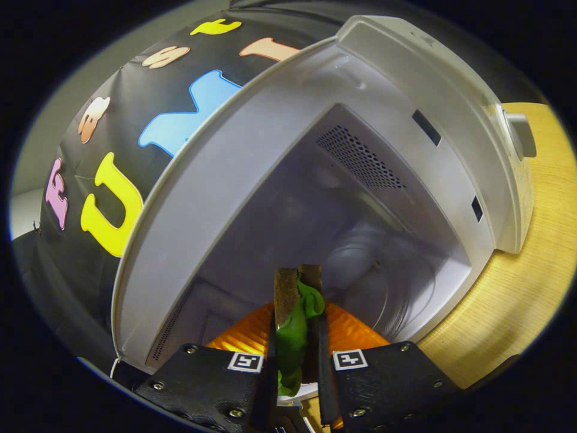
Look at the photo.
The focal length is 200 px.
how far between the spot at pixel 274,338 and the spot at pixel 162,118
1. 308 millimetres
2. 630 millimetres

2

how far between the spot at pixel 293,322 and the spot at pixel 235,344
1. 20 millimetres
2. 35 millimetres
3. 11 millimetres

2

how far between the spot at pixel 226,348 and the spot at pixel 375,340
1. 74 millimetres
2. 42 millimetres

1

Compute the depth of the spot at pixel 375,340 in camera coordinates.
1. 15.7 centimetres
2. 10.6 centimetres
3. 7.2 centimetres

3

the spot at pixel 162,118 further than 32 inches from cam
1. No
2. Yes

1

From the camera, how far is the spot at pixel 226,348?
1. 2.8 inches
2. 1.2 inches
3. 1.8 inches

1

